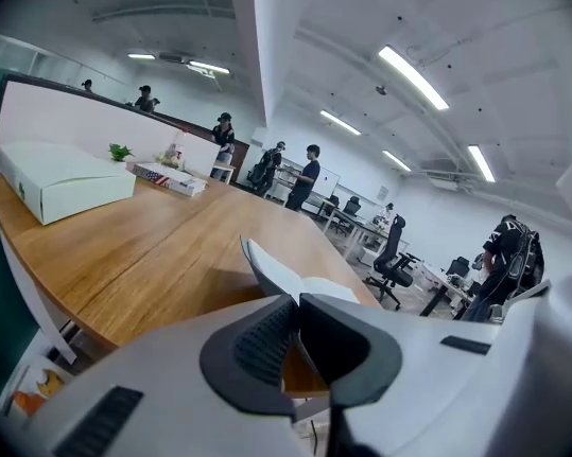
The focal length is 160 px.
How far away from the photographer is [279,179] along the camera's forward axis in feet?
15.431

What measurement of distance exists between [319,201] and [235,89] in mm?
4732

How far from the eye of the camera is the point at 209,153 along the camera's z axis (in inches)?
54.04

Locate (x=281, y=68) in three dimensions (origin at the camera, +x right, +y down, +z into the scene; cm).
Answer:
(-11.8, -310.1, 226.6)

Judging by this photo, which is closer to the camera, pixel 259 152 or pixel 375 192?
pixel 259 152

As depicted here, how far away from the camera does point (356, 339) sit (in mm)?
57

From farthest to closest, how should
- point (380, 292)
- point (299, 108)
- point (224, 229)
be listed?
point (299, 108), point (380, 292), point (224, 229)

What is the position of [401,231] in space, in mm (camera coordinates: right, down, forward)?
(1649, 67, 1984)

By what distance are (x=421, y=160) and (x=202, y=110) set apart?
7.396m

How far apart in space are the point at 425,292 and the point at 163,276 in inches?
179.51

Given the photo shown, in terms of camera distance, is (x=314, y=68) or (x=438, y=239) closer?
(x=314, y=68)

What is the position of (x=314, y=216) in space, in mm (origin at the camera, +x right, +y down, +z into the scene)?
(970, -394, 5354)

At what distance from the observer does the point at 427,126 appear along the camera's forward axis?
233.7 cm

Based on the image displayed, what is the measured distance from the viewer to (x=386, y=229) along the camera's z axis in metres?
2.674

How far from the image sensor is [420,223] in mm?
4240

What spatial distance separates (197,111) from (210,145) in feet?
15.050

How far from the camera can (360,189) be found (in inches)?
211.21

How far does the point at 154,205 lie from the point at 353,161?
5.841m

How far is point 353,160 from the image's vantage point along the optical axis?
196.75 inches

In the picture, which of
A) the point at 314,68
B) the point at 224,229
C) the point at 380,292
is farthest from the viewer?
the point at 314,68

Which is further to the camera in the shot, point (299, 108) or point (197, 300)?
point (299, 108)

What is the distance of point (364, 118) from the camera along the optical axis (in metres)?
3.636

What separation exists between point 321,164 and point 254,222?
5092 mm
